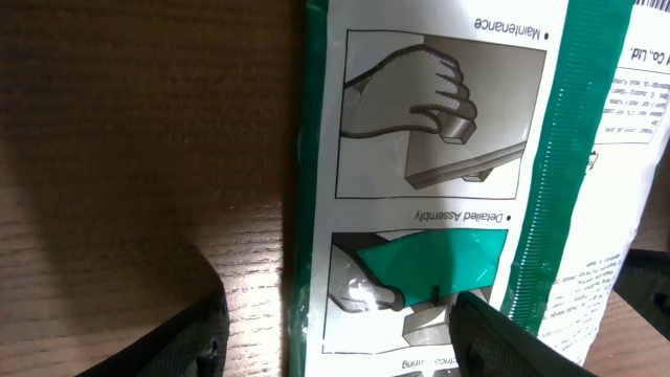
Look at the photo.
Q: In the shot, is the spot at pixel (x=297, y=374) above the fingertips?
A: no
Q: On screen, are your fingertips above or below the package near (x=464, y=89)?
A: below
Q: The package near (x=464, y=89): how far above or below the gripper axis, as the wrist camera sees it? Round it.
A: 6 cm up
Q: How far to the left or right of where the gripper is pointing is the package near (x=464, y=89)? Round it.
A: 3 cm to the right
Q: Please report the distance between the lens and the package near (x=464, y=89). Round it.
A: 8 cm
